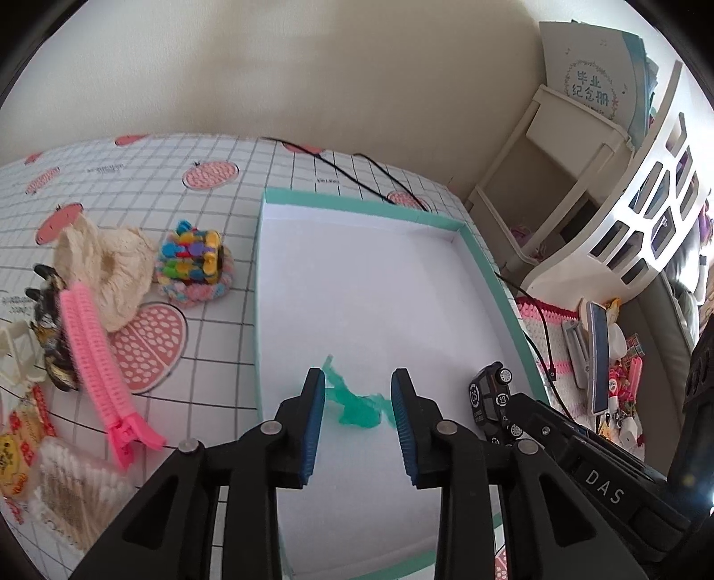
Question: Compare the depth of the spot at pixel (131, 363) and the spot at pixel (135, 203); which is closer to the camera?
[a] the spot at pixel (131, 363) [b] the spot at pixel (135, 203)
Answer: [a]

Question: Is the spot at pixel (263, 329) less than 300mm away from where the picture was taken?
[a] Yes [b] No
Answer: [a]

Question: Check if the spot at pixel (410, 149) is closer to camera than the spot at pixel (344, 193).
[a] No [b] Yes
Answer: [a]

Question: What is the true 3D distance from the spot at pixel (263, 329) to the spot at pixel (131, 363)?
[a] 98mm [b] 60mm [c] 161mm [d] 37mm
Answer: [a]

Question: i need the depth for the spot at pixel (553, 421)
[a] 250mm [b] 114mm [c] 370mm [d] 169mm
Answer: [b]

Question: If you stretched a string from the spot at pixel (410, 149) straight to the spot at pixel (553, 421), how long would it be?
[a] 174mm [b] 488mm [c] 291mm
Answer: [b]

